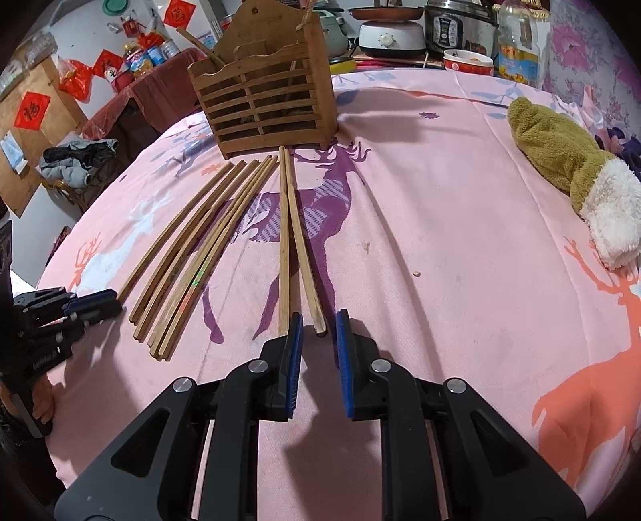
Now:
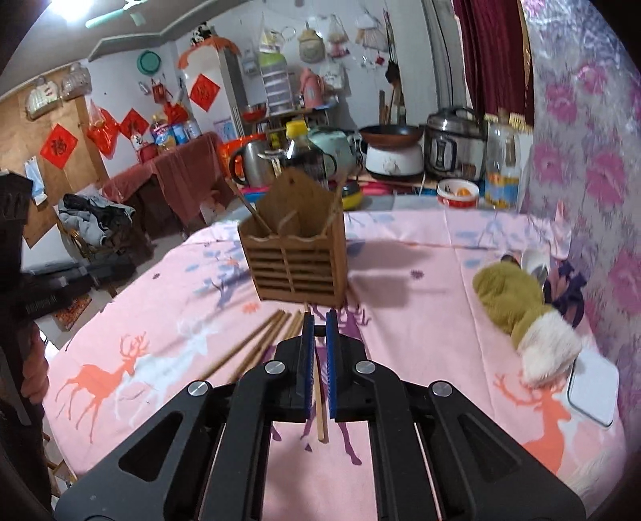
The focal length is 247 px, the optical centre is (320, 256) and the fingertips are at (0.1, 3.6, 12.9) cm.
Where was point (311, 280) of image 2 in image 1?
[283, 110]
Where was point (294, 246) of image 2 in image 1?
[256, 66]
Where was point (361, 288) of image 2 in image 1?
[355, 126]
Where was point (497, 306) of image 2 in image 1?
[548, 143]
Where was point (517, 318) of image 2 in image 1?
[577, 162]
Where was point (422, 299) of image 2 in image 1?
[441, 137]
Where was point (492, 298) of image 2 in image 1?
[540, 133]
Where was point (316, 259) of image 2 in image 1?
[288, 77]
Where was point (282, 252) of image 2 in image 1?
[242, 80]
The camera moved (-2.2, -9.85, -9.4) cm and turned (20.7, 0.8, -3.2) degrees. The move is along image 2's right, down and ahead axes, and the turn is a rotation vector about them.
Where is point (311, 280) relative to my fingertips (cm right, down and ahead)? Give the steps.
In image 1: (283, 110)
Lens distortion: too large to triangulate
Depth ≈ 35.3 cm
Right of the camera = (x - centre x) * depth / focal length = (311 - 320) * 35.3 / 247 = -1.3 cm
Down from the camera = (y - centre y) * depth / focal length = (280 - 256) * 35.3 / 247 = 3.4 cm
From the fingertips = (right, down, depth) - fingertips = (-1.3, 3.4, 35.3) - (0.1, 3.6, 12.9) = (-1.4, -0.2, 22.4) cm
Is that point where the fingertips would close? no
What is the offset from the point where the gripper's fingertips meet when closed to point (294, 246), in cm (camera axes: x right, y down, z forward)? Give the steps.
In image 1: (256, 66)
Lens distortion: too large to triangulate
Depth ≈ 33.0 cm
Right of the camera = (x - centre x) * depth / focal length = (294 - 320) * 33.0 / 247 = -3.5 cm
Down from the camera = (y - centre y) * depth / focal length = (246 - 256) * 33.0 / 247 = -1.3 cm
From the fingertips = (right, down, depth) - fingertips = (-3.5, -1.3, 33.0) - (0.1, 3.6, 12.9) = (-3.6, -4.9, 20.1) cm
Is that point where the fingertips would close? no
